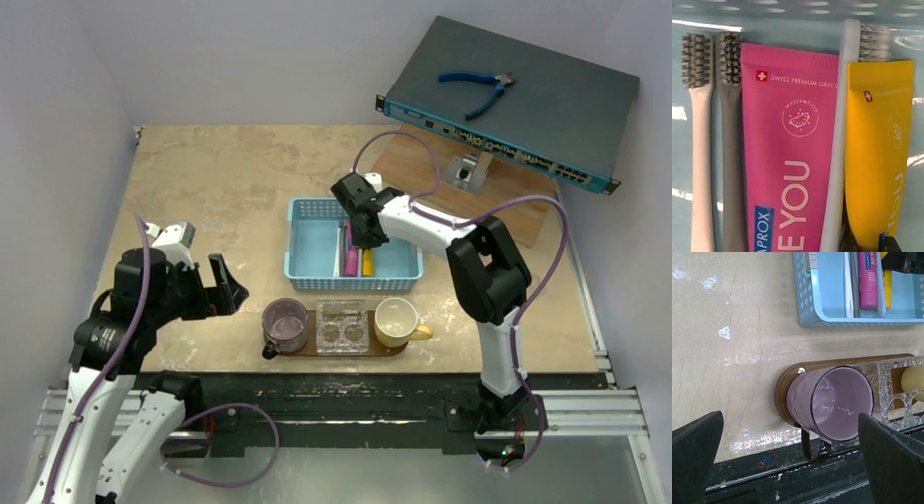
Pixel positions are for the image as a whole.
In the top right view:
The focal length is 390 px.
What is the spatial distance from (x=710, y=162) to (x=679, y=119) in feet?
0.068

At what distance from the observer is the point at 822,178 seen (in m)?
0.141

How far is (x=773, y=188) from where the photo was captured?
143 millimetres

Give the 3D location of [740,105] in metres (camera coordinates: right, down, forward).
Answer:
(-0.021, -0.008, 0.159)

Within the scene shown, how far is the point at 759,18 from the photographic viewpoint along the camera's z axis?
0.502 feet

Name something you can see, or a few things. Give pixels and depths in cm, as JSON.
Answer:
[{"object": "white toothbrush", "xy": [702, 177], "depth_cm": 16.6}, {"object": "pink tube", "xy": [792, 168], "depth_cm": 14.2}, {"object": "yellow tube", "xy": [878, 150], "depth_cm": 12.0}]

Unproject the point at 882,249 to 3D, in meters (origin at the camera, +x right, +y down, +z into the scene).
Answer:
(0.027, 0.040, 0.120)

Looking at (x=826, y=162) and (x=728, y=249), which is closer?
(x=826, y=162)

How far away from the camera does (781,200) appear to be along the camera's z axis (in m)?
0.143

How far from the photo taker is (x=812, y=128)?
0.465ft

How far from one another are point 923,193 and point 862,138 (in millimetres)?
60

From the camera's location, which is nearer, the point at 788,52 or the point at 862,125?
the point at 862,125

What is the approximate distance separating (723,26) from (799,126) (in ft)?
0.163

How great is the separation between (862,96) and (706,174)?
3.10 inches

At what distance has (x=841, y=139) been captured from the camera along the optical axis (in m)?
0.137

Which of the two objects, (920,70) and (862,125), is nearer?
(862,125)

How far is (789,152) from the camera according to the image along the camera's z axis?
142 mm

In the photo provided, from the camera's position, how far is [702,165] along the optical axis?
16.6cm
